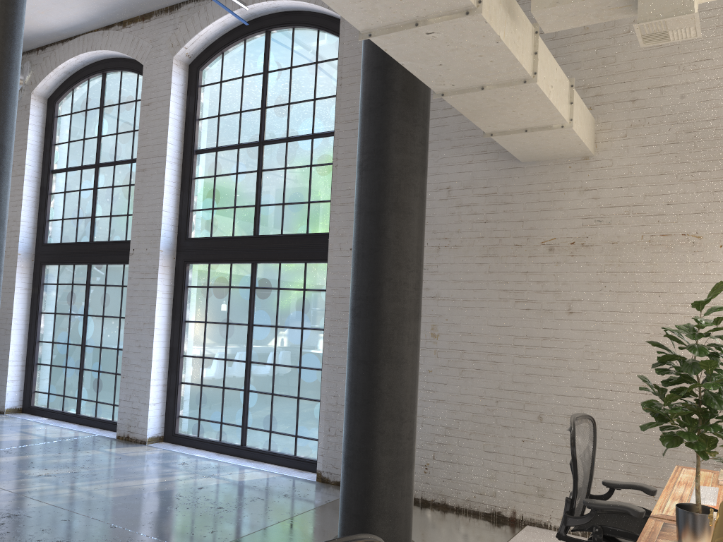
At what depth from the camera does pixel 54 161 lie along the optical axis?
943 centimetres

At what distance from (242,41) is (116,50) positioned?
1.98 meters

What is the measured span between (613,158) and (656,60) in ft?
2.63

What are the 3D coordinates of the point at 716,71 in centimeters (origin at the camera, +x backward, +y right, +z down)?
(-463, 263, -155)

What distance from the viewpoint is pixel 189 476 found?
20.1ft

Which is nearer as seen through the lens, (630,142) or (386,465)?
(386,465)

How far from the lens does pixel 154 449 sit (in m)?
7.19

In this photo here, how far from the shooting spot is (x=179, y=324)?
768 centimetres

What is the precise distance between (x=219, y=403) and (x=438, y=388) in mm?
2965

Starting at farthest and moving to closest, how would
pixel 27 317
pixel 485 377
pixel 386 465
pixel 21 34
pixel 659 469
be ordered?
1. pixel 27 317
2. pixel 485 377
3. pixel 659 469
4. pixel 386 465
5. pixel 21 34

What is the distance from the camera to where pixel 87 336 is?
8694 millimetres

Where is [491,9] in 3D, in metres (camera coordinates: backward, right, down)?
(-2.95, 0.61, -1.28)

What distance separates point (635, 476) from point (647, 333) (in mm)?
1071

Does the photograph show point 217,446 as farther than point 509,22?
Yes

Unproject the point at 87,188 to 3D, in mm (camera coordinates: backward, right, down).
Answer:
(-8963, -3927, -1326)

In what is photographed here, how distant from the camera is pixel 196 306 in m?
7.65

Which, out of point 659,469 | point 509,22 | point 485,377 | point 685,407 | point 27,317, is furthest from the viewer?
point 27,317

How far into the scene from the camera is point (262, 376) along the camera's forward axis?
7030mm

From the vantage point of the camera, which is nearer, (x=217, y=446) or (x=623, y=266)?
(x=623, y=266)

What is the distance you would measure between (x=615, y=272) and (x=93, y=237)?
6957 mm

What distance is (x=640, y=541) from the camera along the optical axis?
255 centimetres

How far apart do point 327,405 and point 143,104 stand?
461 cm

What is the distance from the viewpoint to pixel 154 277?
7.61 meters
